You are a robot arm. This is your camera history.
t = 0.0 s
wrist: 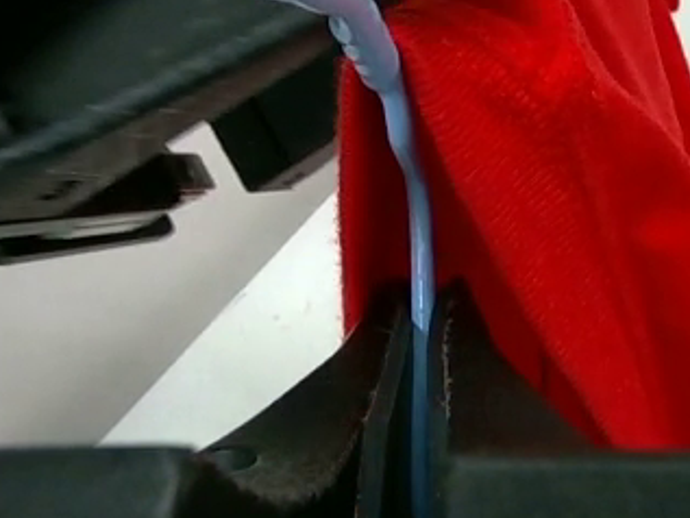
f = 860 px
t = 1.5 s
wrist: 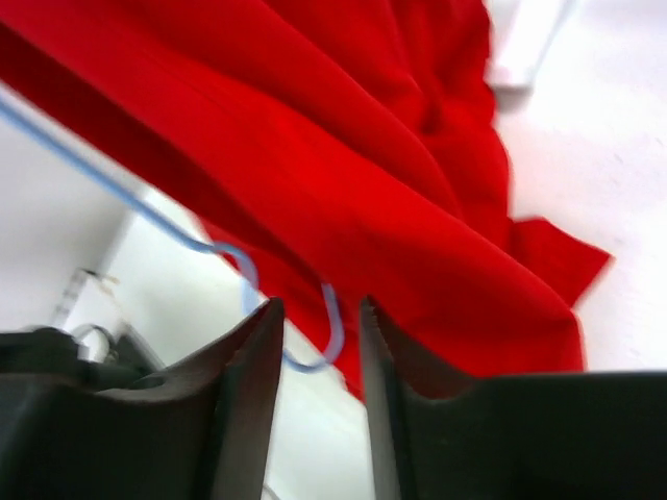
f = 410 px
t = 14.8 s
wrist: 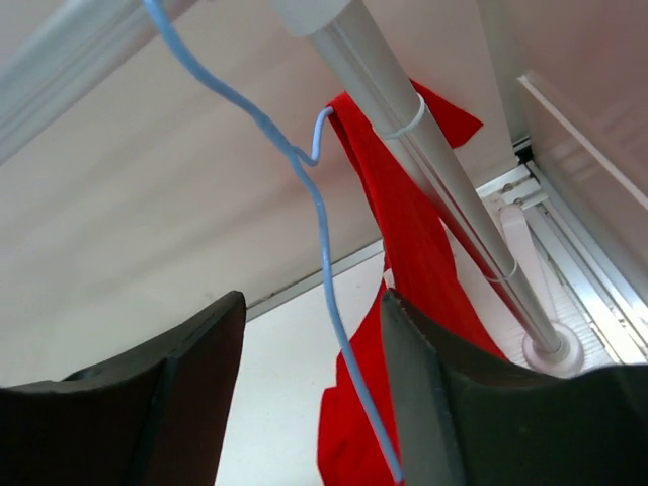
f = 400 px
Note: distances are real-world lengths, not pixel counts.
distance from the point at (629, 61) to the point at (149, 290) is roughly 65.0 centimeters
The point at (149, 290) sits 64.5 centimeters from the camera.
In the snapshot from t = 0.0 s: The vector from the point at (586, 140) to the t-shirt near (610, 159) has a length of 0.9 centimeters.
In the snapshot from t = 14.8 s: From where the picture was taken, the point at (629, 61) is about 26.4 centimeters away.
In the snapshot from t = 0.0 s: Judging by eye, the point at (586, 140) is 11.8 centimeters from the camera.
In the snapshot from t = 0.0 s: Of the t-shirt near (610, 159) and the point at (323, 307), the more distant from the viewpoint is the point at (323, 307).
